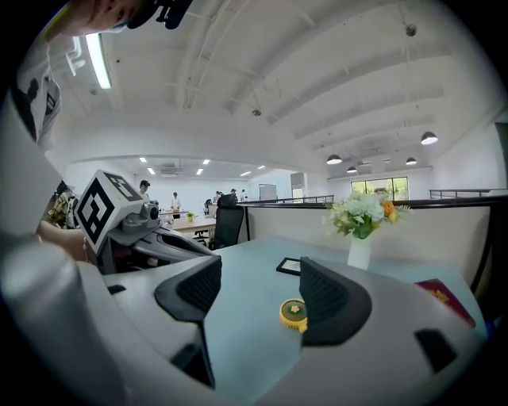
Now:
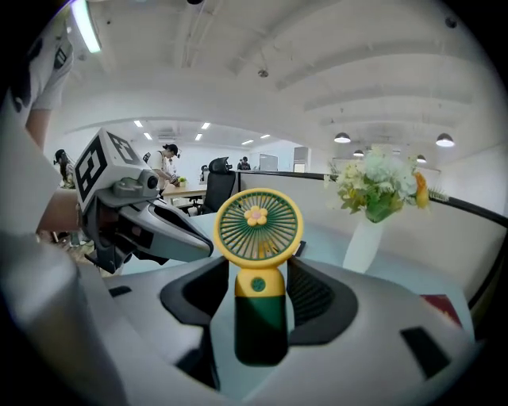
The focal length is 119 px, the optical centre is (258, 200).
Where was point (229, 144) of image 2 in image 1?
[229, 177]
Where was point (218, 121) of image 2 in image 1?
[218, 158]
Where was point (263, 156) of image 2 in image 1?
[261, 185]
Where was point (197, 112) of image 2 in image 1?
[198, 150]
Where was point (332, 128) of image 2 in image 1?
[323, 152]
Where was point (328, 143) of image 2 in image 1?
[321, 166]
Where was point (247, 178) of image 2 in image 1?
[254, 212]
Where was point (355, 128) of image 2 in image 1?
[344, 147]
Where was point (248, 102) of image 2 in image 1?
[245, 138]
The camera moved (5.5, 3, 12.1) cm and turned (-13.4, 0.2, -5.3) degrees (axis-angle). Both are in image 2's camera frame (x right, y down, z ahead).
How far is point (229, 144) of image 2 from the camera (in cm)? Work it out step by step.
Match in image 1: (229, 177)
Lens distortion: small
Without the rotation = (229, 177) rotated by (13.4, -0.2, 5.3) degrees = (230, 143)
Shift in x = 230 - 229 = 1 px, too small to triangulate
Estimated depth ~ 530.6 cm
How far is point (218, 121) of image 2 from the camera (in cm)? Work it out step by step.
Match in image 1: (218, 158)
Lens distortion: too large to triangulate
Estimated depth ~ 247.3 cm
